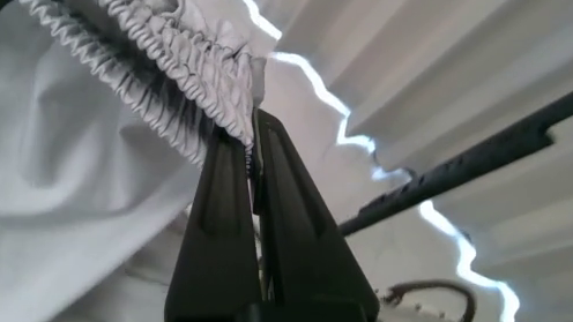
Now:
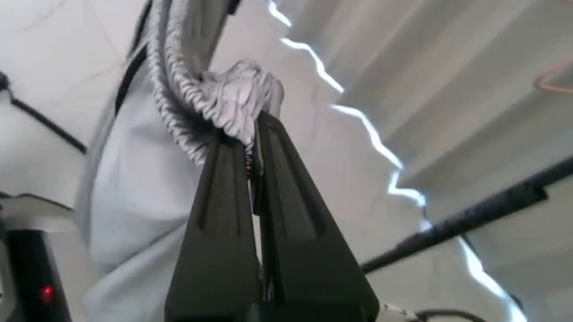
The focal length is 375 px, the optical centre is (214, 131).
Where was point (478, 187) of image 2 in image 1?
[429, 127]
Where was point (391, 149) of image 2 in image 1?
[336, 95]
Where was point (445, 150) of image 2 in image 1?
[393, 91]
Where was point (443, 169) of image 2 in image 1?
[391, 111]
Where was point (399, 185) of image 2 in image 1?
[347, 134]
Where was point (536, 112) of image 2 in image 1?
[487, 40]
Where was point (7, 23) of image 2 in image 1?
out of view
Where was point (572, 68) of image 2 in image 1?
out of view
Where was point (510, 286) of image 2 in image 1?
[460, 223]
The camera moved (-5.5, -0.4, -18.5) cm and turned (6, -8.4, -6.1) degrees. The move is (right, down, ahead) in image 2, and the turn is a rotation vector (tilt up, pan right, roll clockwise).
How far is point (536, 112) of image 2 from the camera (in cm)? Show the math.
Same point in image 1: (487, 40)
Lens distortion: too large to triangulate
Depth by eye ≈ 104.2 cm
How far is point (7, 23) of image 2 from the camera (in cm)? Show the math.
Same point in image 1: out of view, so can't triangulate
Depth by eye ≈ 137.5 cm
